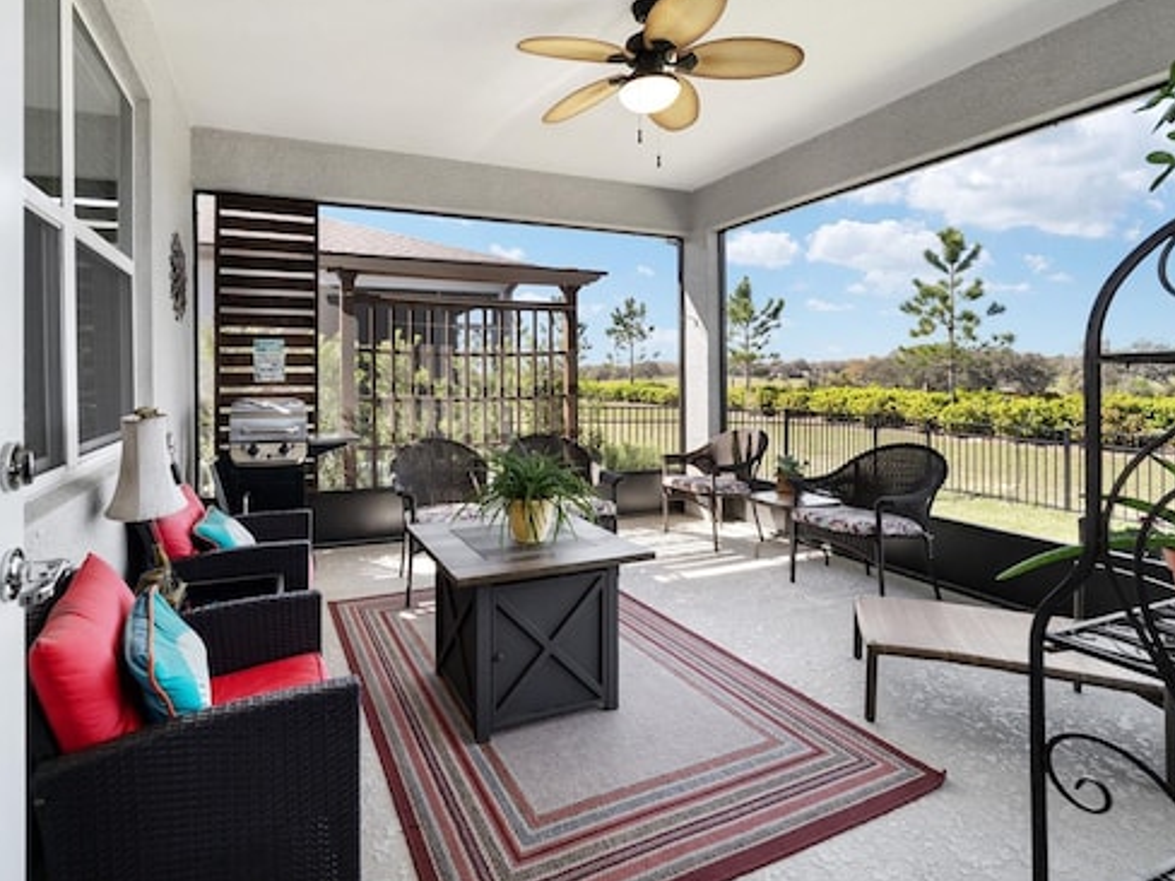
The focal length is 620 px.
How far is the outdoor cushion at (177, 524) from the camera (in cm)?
243.0
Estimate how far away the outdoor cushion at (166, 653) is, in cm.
132.0
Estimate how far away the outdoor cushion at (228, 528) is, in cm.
257.6
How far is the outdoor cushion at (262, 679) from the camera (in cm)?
178.9
